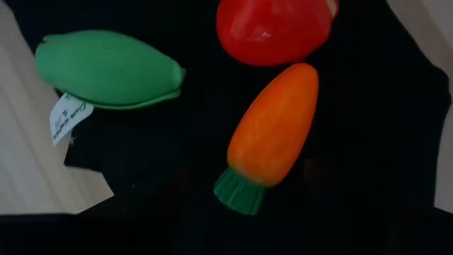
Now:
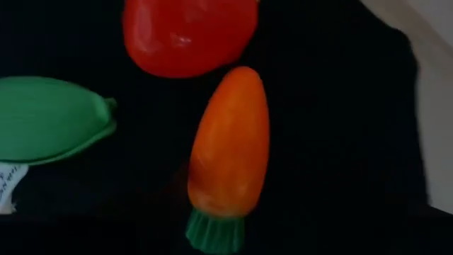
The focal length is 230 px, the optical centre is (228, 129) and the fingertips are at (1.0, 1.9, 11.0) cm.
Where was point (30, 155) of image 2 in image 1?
[100, 98]
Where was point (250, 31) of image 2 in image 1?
[321, 40]
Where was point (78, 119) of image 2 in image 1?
[152, 79]
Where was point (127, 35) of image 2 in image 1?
[223, 19]
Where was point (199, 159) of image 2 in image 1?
[245, 130]
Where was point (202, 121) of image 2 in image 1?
[255, 100]
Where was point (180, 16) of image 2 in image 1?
[270, 14]
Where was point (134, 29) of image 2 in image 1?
[235, 18]
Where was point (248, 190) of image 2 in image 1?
[281, 164]
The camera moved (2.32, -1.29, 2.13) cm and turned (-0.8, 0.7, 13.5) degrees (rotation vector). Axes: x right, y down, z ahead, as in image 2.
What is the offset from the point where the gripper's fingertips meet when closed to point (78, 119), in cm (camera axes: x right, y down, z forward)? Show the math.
Same point in image 1: (152, 79)
Lens distortion: small
Without the rotation = (152, 79) rotated by (0.8, -0.7, -13.5) degrees = (139, 95)
Shift in x = 139 − 78 = 61 px
Pixels from centre = 139 − 228 = -89 px
Depth = (focal length × move right − pixels from centre × move ahead) / shift = (230 × 2.32 − (-89) × 2.13) / 61 = (533.6 − (-189.57)) / 61 = 723.17 / 61 = 11.9 cm
Right of the camera = (x − centre x) × depth / focal length = (78 − 228) × 11.9 / 230 = -7.8 cm
Down from the camera = (y − centre y) × depth / focal length = (119 − 129) × 11.9 / 230 = -0.5 cm
From the fingertips = (right, down, depth) − fingertips = (-7.8, -0.5, 11.9) − (1.0, 1.9, 11.0) = (-8.8, -2.4, 0.9) cm
Between the fingers? no
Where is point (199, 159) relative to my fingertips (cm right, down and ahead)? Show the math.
Same point in image 1: (245, 130)
Lens distortion: small
Without the rotation = (245, 130) rotated by (0.8, -0.7, -13.5) degrees = (242, 123)
Shift in x = 242 − 199 = 43 px
Pixels from centre = 242 − 228 = 14 px
Depth = (focal length × move right − pixels from centre × move ahead) / shift = (230 × 2.32 − 14 × 2.13) / 43 = (533.6 − 29.82) / 43 = 503.78 / 43 = 11.7 cm
Right of the camera = (x − centre x) × depth / focal length = (199 − 228) × 11.7 / 230 = -1.5 cm
Down from the camera = (y − centre y) × depth / focal length = (159 − 129) × 11.7 / 230 = 1.5 cm
From the fingertips = (right, down, depth) − fingertips = (-1.5, 1.5, 11.7) − (1.0, 1.9, 11.0) = (-2.5, -0.4, 0.7) cm
Between the fingers? maybe
